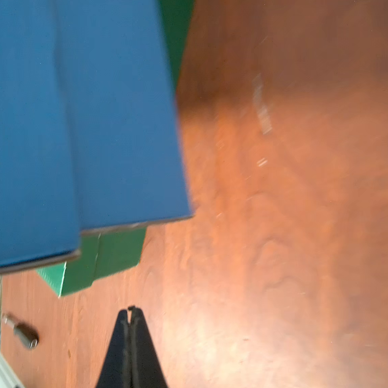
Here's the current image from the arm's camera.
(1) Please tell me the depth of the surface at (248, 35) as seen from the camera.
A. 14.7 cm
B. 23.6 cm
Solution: B
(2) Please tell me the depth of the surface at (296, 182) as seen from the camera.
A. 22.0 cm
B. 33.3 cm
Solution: A
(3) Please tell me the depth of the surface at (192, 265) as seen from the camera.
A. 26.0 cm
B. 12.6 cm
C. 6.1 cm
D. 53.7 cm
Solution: A
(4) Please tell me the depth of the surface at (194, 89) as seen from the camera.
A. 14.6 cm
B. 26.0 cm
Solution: B
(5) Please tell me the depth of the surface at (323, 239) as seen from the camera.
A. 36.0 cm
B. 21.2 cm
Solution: B
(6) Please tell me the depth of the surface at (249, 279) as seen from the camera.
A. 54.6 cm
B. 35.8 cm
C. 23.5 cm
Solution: C
